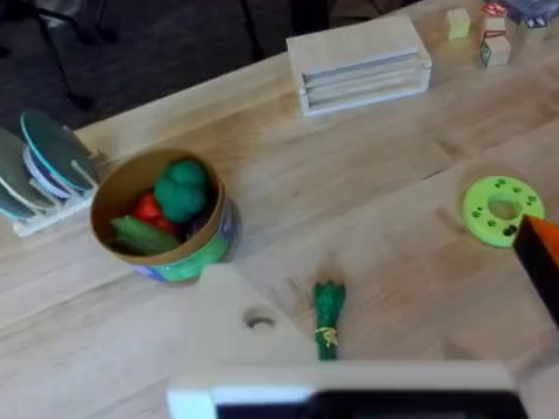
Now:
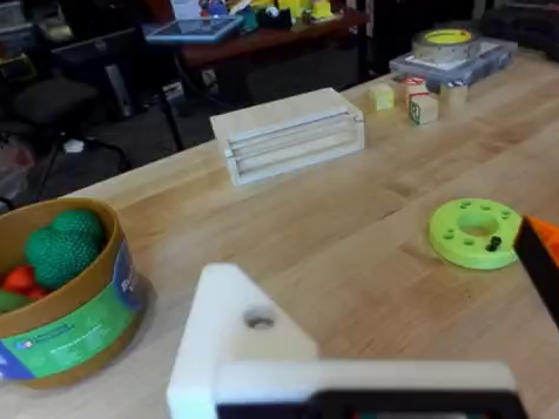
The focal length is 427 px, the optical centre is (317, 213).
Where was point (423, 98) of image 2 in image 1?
[496, 40]
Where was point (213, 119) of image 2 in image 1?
[289, 41]
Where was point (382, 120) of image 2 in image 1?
[452, 53]
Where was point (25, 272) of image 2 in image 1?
[154, 207]
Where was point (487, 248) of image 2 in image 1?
[504, 232]
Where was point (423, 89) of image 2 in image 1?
[501, 25]
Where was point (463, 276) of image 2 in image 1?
[479, 247]
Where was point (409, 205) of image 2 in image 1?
[453, 168]
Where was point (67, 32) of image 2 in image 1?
out of view
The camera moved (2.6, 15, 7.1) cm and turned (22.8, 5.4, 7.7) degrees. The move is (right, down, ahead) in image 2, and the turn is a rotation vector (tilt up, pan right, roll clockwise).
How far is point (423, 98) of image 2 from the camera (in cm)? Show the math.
Same point in image 1: (496, 40)
Lens distortion: small
With the camera's turn undone = (496, 40) rotated by (-22.8, -5.4, -7.7) degrees = (427, 204)
Disparity in y = 204 - 98 = 106 px
Pixels from centre = 204 - 213 = -9 px
Depth = (focal length × move down - pixels from centre × move ahead) / disparity = (427 × 15 - (-9) × 7.1) / 106 = (6405 - (-63.9)) / 106 = 6468.9 / 106 = 61.0 cm
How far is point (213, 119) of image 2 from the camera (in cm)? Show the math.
Same point in image 1: (289, 41)
Lens distortion: small
With the camera's turn undone = (289, 41) rotated by (-22.8, -5.4, -7.7) degrees = (241, 226)
Disparity in y = 226 - 119 = 107 px
Pixels from centre = 226 - 213 = 13 px
Depth = (focal length × move down - pixels from centre × move ahead) / disparity = (427 × 15 - 13 × 7.1) / 107 = (6405 - 92.3) / 107 = 6312.7 / 107 = 59.0 cm
